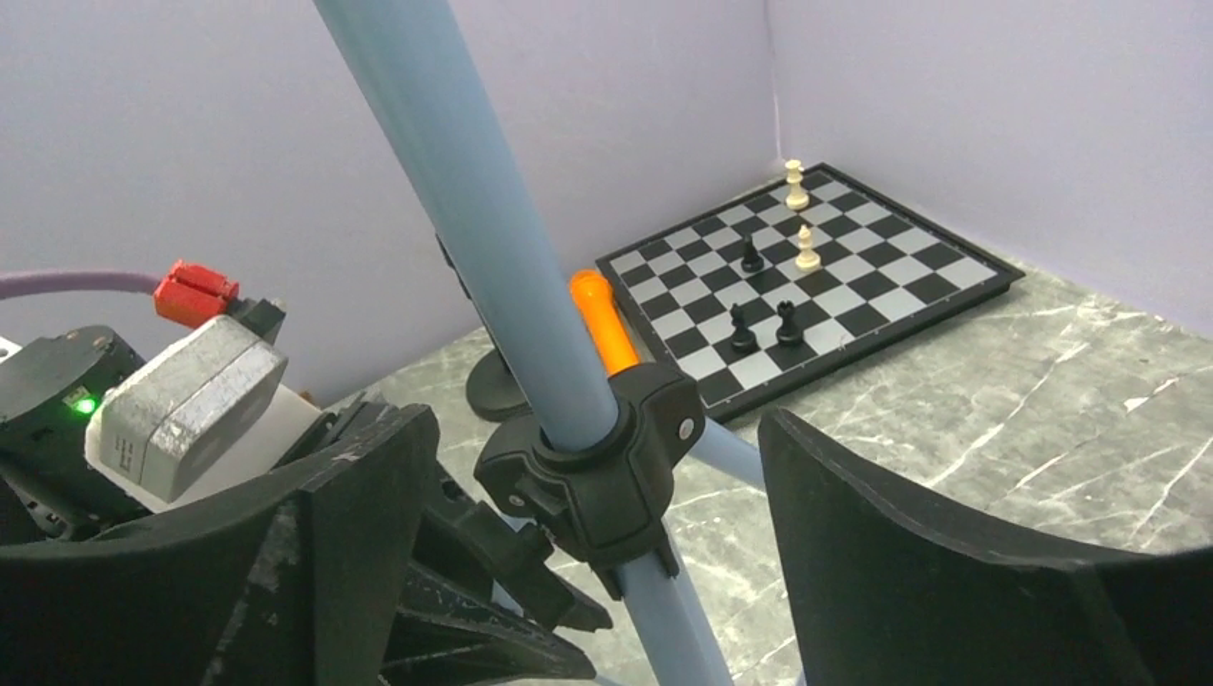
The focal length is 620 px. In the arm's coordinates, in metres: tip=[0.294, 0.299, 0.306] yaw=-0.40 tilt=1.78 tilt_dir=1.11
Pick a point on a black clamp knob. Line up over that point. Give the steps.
Black clamp knob: pixel (595, 493)
Spot straight below the gripper: (593, 418)
Gap right in the picture ~ -0.005 m
Gap up in the picture ~ -0.010 m
Picture right, in the arm's axes = (cos(yaw), sin(yaw)) = (cos(-0.40), sin(-0.40)) = (0.921, -0.389)
Picture up, in the arm's axes = (-sin(yaw), cos(yaw)) = (0.389, 0.921)
Move = gap right * picture right + gap up * picture up = -0.005 * (0.921, -0.389) + (-0.010) * (0.389, 0.921) = (-0.008, -0.007) m
Target = tip + move = (0.294, 0.299) + (-0.008, -0.007) = (0.286, 0.292) m
Length of the move = sqrt((-0.008)**2 + (-0.007)**2) = 0.011 m
Lined up to begin with (within 0.02 m)? 0.011 < 0.02, so yes
